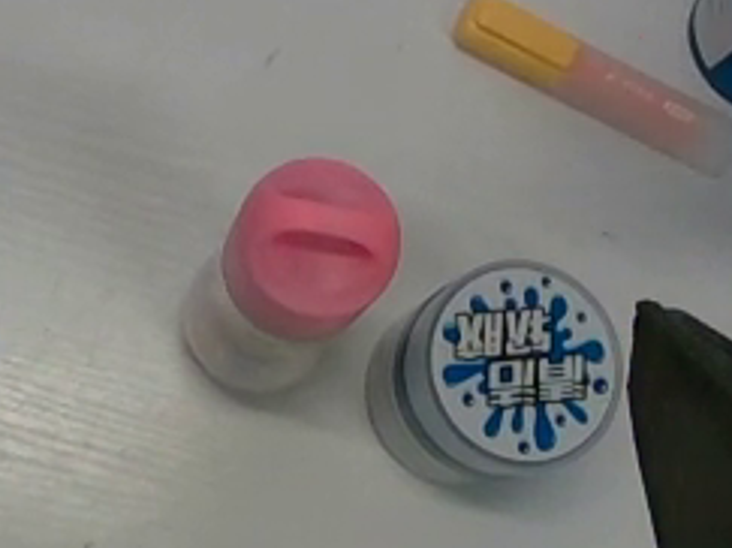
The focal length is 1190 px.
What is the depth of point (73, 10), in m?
0.424
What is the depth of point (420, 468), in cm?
39.2
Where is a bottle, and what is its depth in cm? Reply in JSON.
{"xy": [290, 272], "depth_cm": 28.7}
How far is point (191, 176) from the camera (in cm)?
41.6
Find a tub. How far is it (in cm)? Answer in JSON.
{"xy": [501, 365], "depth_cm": 34.9}
